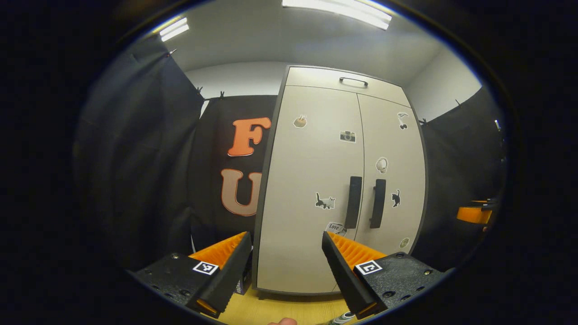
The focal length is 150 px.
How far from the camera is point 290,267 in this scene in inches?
11.86

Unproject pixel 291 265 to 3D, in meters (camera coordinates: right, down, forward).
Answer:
(0.012, 0.314, 0.303)

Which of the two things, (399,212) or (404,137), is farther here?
(404,137)

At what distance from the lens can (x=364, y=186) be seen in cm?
34.2

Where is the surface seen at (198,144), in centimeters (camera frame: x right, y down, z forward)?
(-59.8, -15.2, 82.7)

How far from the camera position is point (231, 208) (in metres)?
0.812

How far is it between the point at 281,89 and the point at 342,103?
218 mm

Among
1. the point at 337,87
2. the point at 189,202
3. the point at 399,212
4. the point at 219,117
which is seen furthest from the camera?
the point at 219,117

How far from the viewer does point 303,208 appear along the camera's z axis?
342 millimetres

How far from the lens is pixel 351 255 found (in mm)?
86

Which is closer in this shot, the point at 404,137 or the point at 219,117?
the point at 404,137

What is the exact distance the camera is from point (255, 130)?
0.929m

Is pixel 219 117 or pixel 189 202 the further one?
pixel 219 117

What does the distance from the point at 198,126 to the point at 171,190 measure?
0.536 metres

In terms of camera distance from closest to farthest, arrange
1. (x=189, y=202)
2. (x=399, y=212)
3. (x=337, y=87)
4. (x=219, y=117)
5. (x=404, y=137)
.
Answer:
(x=399, y=212)
(x=404, y=137)
(x=337, y=87)
(x=189, y=202)
(x=219, y=117)

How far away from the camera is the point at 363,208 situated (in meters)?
0.330

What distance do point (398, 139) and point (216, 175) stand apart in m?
0.966

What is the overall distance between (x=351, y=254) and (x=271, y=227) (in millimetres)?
281

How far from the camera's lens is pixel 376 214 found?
30.2cm

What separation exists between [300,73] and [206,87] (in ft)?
6.693

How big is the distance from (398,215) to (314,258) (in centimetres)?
28.2

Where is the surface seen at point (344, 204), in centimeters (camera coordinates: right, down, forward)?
(14.7, 11.7, 33.8)

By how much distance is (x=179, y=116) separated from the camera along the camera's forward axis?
63.8 cm
